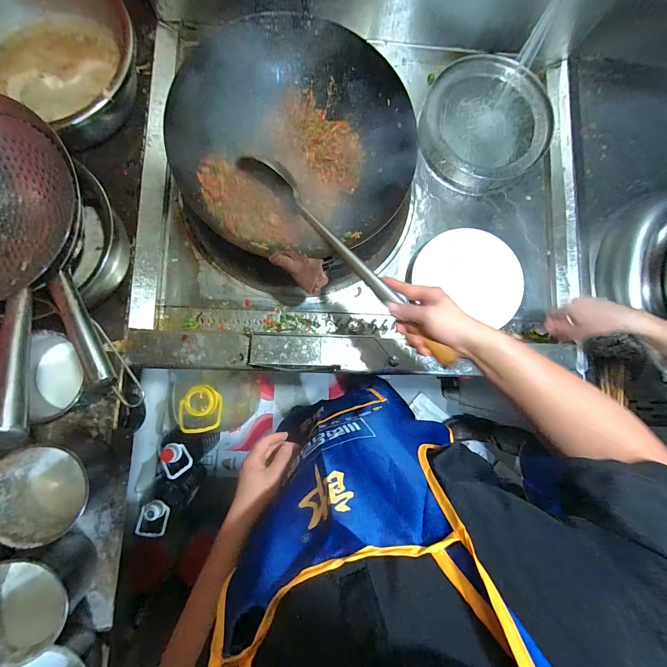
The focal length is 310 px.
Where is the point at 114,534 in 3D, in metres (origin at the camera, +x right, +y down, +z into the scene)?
(-0.433, 0.397, 0.621)

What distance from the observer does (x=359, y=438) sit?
42.3 cm

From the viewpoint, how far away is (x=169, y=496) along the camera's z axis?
1088 mm

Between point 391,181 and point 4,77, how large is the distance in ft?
2.838

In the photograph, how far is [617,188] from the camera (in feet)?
2.657

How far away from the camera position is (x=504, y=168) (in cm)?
72.5

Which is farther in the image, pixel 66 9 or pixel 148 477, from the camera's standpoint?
pixel 148 477

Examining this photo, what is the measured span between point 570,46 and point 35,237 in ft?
3.983

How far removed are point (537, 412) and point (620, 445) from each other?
0.082 m

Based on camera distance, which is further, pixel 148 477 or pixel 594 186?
pixel 148 477

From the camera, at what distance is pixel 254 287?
2.316 ft

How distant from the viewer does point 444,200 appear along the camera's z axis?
76.2 cm

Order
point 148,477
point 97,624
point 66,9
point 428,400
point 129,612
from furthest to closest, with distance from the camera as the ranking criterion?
point 428,400, point 148,477, point 129,612, point 66,9, point 97,624

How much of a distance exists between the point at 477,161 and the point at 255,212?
0.524 m

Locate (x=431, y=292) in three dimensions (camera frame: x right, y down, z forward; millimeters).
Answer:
(135, -57, 435)

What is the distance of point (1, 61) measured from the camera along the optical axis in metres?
0.670

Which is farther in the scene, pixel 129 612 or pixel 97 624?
pixel 129 612

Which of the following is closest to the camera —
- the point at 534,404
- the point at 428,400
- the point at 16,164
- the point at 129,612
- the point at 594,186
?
the point at 534,404

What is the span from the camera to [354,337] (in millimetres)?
672

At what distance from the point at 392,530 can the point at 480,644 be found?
90 mm

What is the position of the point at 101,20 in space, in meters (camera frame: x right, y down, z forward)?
(-0.503, -0.679, 0.681)

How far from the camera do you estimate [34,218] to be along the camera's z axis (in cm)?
55.6

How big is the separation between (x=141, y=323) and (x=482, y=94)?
914mm
